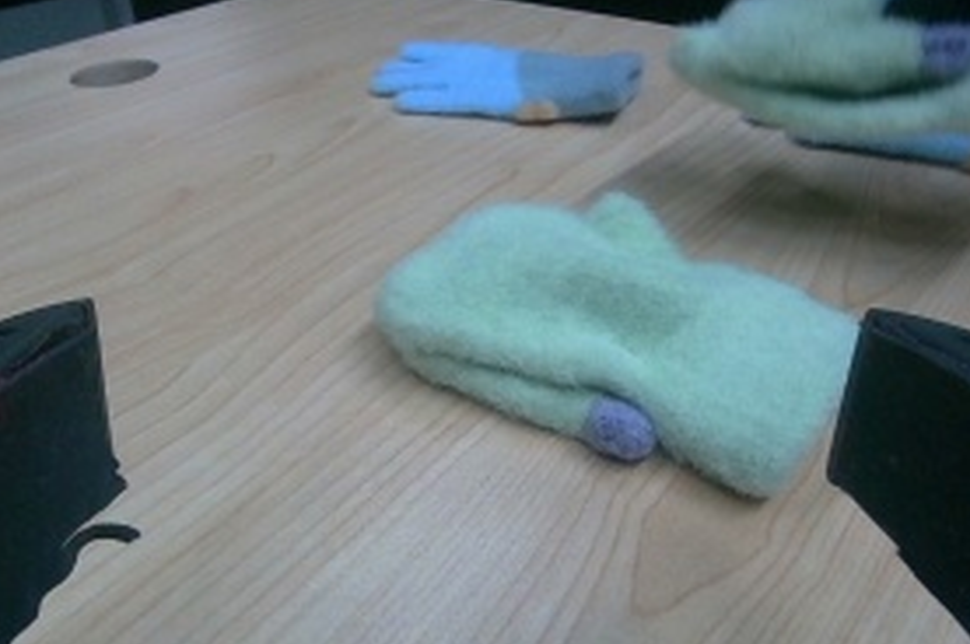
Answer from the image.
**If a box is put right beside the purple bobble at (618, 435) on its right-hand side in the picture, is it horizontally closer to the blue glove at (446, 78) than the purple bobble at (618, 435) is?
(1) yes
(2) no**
(2) no

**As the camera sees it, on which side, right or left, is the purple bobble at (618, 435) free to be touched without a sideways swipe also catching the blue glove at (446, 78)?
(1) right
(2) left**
(1) right

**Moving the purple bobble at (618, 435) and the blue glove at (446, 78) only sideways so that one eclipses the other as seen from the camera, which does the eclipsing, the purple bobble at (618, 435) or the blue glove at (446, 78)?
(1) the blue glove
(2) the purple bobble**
(2) the purple bobble

